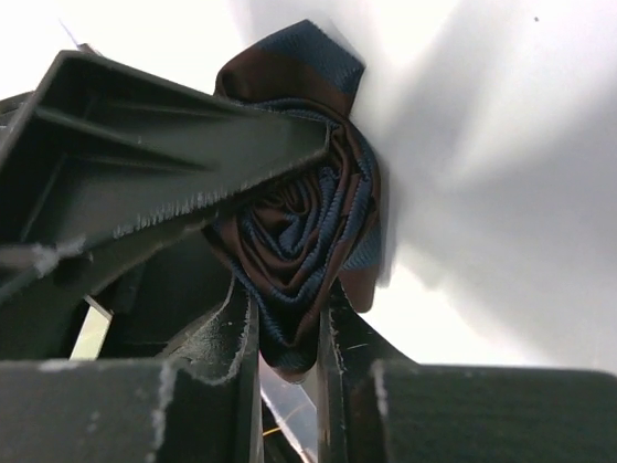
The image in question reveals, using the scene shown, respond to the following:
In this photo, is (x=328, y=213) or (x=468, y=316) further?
(x=468, y=316)

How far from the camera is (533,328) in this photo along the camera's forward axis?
0.379 feet

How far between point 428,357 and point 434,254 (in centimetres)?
5.9

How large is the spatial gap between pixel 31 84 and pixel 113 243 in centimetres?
81.0

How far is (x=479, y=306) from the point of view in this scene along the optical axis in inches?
5.16

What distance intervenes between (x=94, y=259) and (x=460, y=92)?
0.095 m

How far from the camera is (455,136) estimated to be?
106 mm

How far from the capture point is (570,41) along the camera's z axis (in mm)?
74

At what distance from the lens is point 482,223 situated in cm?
11.3

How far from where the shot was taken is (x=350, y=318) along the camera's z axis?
0.329ft

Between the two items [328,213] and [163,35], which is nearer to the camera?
[328,213]

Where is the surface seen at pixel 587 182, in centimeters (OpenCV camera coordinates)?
(5.4, -0.9, 8.3)

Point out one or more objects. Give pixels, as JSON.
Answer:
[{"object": "tie", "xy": [309, 201]}]

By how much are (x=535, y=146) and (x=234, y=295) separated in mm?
80

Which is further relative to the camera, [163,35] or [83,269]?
[163,35]

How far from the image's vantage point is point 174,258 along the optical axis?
0.567 ft

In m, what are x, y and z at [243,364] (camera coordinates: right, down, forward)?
(-0.011, 0.023, 0.073)

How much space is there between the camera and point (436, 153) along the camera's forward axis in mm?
115
